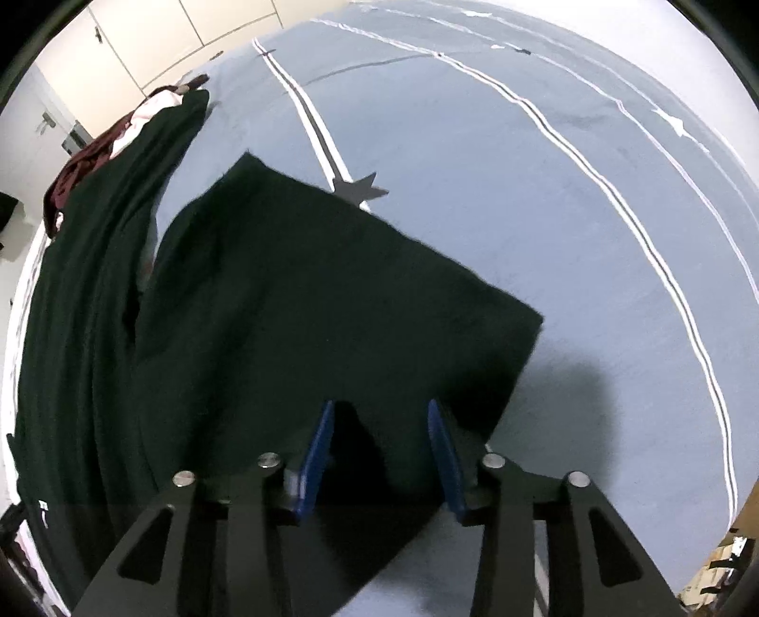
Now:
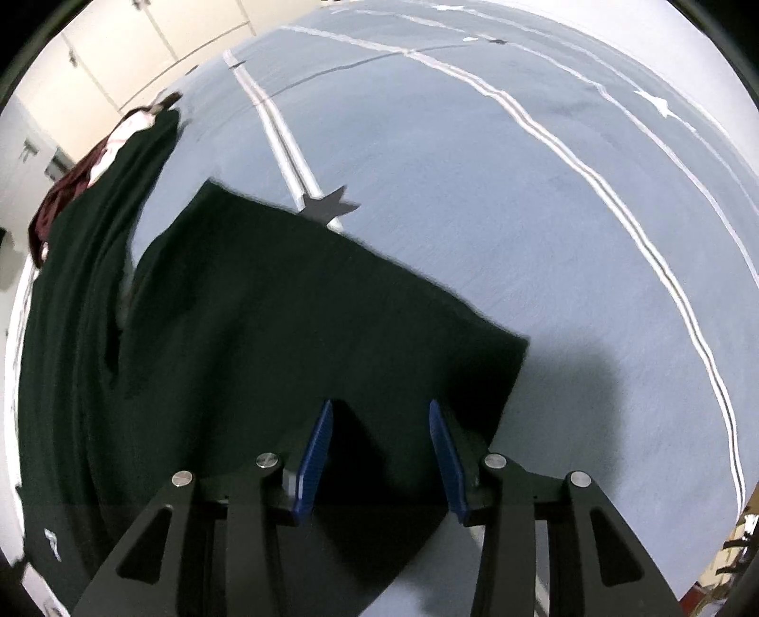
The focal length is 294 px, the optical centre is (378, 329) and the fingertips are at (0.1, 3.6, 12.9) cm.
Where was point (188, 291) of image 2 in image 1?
[214, 262]
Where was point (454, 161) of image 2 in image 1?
[478, 160]
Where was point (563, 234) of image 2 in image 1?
[574, 234]
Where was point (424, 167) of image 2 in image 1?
[450, 163]
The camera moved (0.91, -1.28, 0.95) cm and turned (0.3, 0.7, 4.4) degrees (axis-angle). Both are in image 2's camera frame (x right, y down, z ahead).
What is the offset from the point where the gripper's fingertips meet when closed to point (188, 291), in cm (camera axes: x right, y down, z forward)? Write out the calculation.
Match in image 1: (214, 262)
Lens distortion: too large to triangulate
Estimated depth ≈ 16.0 cm
Right of the camera ≈ -12.3 cm
Down from the camera ≈ -2.4 cm
Offset = (right, down, depth) - fingertips = (-12.3, -2.4, 16.0) - (0.1, 3.6, 12.9) = (-12.4, -6.0, 3.1) cm
Between the fingers? no
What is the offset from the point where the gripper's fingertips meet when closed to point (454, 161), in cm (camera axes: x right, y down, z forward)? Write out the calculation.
Match in image 1: (478, 160)
Lens distortion: too large to triangulate
Estimated depth ≈ 17.0 cm
Right of the camera ≈ 5.2 cm
Down from the camera ≈ -11.3 cm
Offset = (right, down, depth) - fingertips = (5.2, -11.3, 17.0) - (0.1, 3.6, 12.9) = (5.1, -14.9, 4.1) cm
Between the fingers? no
